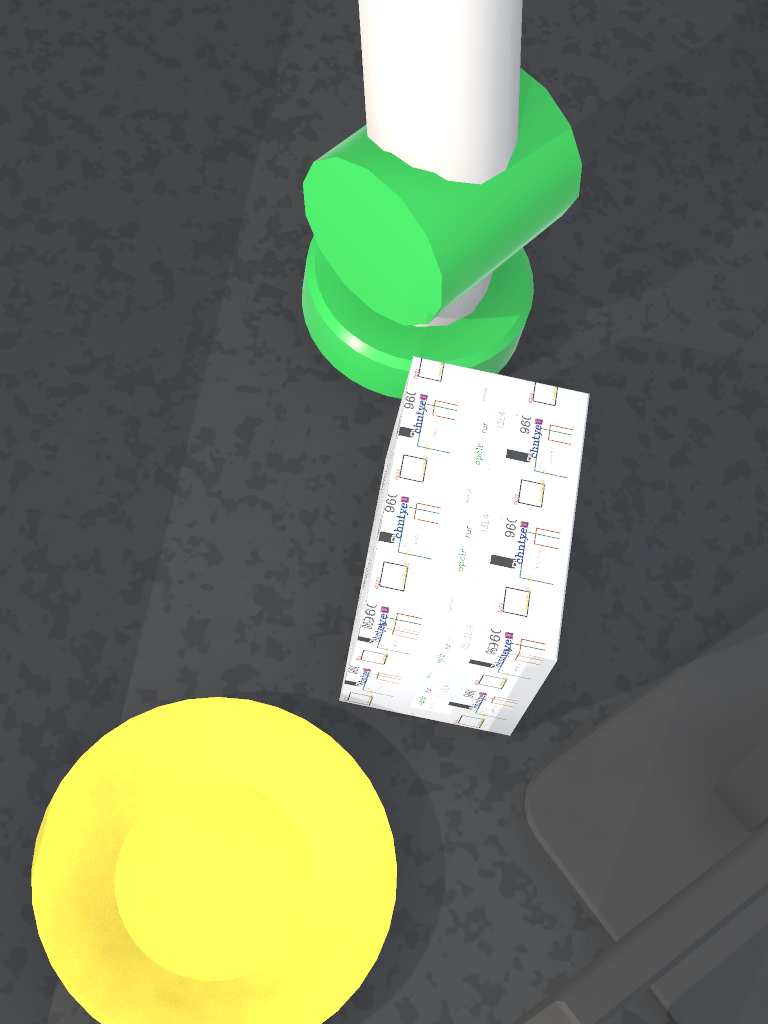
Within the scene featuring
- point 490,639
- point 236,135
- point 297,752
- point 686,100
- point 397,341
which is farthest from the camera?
point 686,100

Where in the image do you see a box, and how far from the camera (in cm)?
(468, 548), 64.8 cm

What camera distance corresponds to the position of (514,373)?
2.656 feet

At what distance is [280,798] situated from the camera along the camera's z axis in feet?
2.25

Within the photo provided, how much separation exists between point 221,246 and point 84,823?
324 millimetres

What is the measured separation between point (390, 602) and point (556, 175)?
8.87 inches

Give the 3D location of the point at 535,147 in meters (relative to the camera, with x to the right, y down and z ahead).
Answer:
(0.070, -0.167, 0.703)

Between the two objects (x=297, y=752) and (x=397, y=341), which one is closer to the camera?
(x=297, y=752)

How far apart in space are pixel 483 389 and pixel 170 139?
27.7 cm

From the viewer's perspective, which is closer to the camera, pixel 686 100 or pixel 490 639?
pixel 490 639

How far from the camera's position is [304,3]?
35.78 inches

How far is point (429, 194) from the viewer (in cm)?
67.6

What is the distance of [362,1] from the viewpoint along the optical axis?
24.89 inches

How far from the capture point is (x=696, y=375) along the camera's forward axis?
0.82 meters

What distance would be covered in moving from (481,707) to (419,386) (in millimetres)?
147

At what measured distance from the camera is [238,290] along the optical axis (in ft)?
2.66

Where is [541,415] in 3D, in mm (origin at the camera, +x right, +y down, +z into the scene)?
(70, -43, 683)

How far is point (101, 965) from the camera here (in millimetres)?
635
